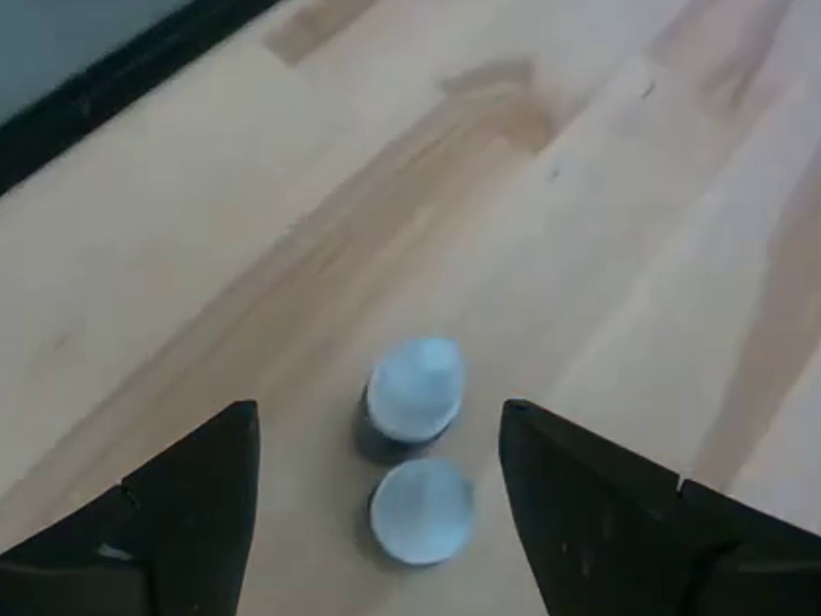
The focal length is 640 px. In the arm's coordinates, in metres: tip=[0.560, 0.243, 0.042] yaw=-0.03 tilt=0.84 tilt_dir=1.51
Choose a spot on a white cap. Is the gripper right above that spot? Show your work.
White cap: at (421, 372)
Spot straight below the gripper: (372, 491)
Error right in the image ≈ 0.006 m
Error up in the image ≈ 0.011 m
Image right, in the arm's axes = (cos(yaw), sin(yaw)) = (cos(-0.03), sin(-0.03)) = (1.000, -0.030)
Image up, in the arm's axes = (-sin(yaw), cos(yaw)) = (0.030, 1.000)
Move = error right × image right + error up × image up = 0.006 × (1.000, -0.030) + 0.011 × (0.030, 1.000) = (0.006, 0.011) m
Target = tip + move = (0.560, 0.243) + (0.006, 0.011) = (0.566, 0.254) m
Length of the move = √(0.006² + 0.011²) = 0.013 m
Lined up (within 0.02 m)? 0.013 < 0.02, so yes
